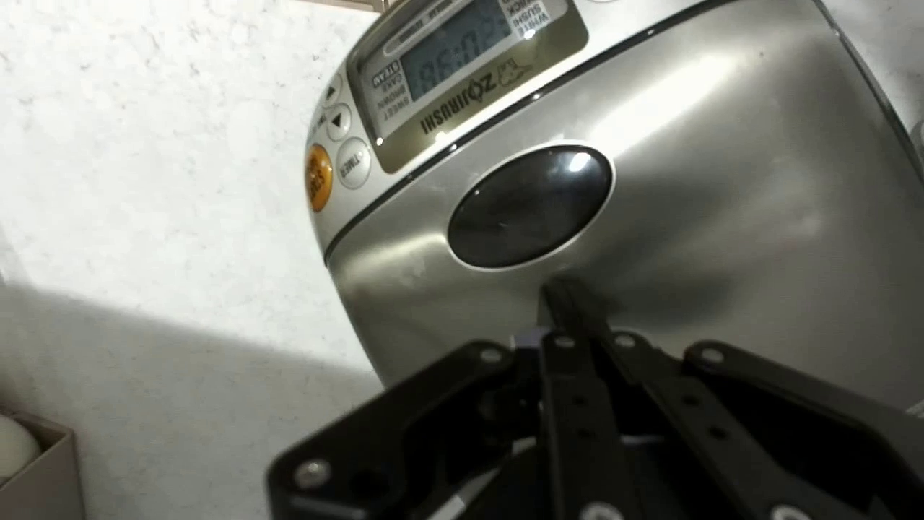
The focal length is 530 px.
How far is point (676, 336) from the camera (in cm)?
17.5
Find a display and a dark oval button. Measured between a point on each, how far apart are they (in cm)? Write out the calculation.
Display: at (476, 27), depth ~ 18.7 cm
Dark oval button: at (534, 203), depth ~ 17.1 cm
Offset in the image plane ~ 6.6 cm
Depth offset = 18.7 - 17.1 = 1.6 cm
Total distance = sqrt(offset in the image plane**2 + depth offset**2) = sqrt(6.6**2 + 1.6**2) = 6.8 cm
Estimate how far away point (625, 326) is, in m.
0.176
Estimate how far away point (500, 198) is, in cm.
17.4
